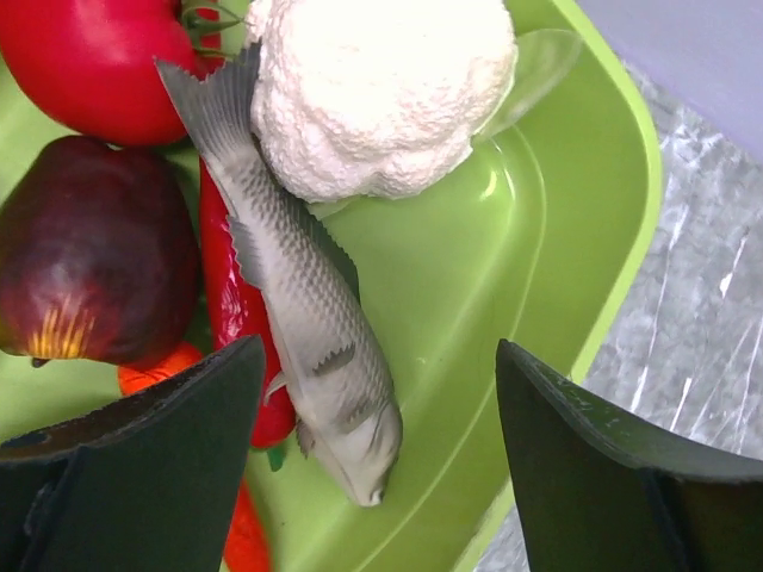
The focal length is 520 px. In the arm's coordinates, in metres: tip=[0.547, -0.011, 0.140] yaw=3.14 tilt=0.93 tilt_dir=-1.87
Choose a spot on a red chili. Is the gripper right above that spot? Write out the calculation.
Red chili: pixel (229, 309)
Where the gripper would land: (333, 331)
Offset right in the picture ≈ -0.038 m
Offset up in the picture ≈ 0.008 m
Picture right, in the arm's axes = (cos(yaw), sin(yaw)) = (cos(3.14), sin(3.14)) = (-1.000, 0.002)
Picture up, in the arm's axes = (-sin(yaw), cos(yaw)) = (-0.002, -1.000)
Move = offset right · picture right + offset up · picture up = -0.038 · (-1.000, 0.002) + 0.008 · (-0.002, -1.000) = (0.038, -0.008) m
New position = tip + move = (0.547, -0.011) + (0.038, -0.008) = (0.585, -0.019) m
Distance to move = √(0.038² + (-0.008)²) = 0.039 m
Lined up (within 0.02 m)? 0.039 ≥ 0.02, so no
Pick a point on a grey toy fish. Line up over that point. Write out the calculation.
Grey toy fish: pixel (314, 322)
Where the gripper would land: (333, 331)
Offset right in the picture ≈ -0.008 m
Offset up in the picture ≈ 0.004 m
Picture right, in the arm's axes = (cos(yaw), sin(yaw)) = (cos(3.14), sin(3.14)) = (-1.000, 0.002)
Picture up, in the arm's axes = (-sin(yaw), cos(yaw)) = (-0.002, -1.000)
Move = offset right · picture right + offset up · picture up = -0.008 · (-1.000, 0.002) + 0.004 · (-0.002, -1.000) = (0.008, -0.004) m
New position = tip + move = (0.547, -0.011) + (0.008, -0.004) = (0.555, -0.015) m
Distance to move = √(0.008² + (-0.004)²) = 0.009 m
Lined up already (within 0.02 m)? 0.009 < 0.02, so yes
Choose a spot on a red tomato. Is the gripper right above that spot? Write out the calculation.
Red tomato: pixel (87, 58)
Where the gripper would land: (333, 331)
Offset right in the picture ≈ -0.083 m
Offset up in the picture ≈ 0.089 m
Picture right, in the arm's axes = (cos(yaw), sin(yaw)) = (cos(3.14), sin(3.14)) = (-1.000, 0.002)
Picture up, in the arm's axes = (-sin(yaw), cos(yaw)) = (-0.002, -1.000)
Move = offset right · picture right + offset up · picture up = -0.083 · (-1.000, 0.002) + 0.089 · (-0.002, -1.000) = (0.083, -0.089) m
New position = tip + move = (0.547, -0.011) + (0.083, -0.089) = (0.630, -0.100) m
Distance to move = √(0.083² + (-0.089)²) = 0.122 m
Lined up (within 0.02 m)? 0.122 ≥ 0.02, so no
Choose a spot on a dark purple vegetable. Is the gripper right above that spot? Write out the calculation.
Dark purple vegetable: pixel (87, 269)
Where the gripper would land: (333, 331)
Offset right in the picture ≈ -0.083 m
Offset up in the picture ≈ 0.023 m
Picture right, in the arm's axes = (cos(yaw), sin(yaw)) = (cos(3.14), sin(3.14)) = (-1.000, 0.002)
Picture up, in the arm's axes = (-sin(yaw), cos(yaw)) = (-0.002, -1.000)
Move = offset right · picture right + offset up · picture up = -0.083 · (-1.000, 0.002) + 0.023 · (-0.002, -1.000) = (0.083, -0.023) m
New position = tip + move = (0.547, -0.011) + (0.083, -0.023) = (0.630, -0.034) m
Distance to move = √(0.083² + (-0.023)²) = 0.086 m
Lined up (within 0.02 m)? 0.086 ≥ 0.02, so no
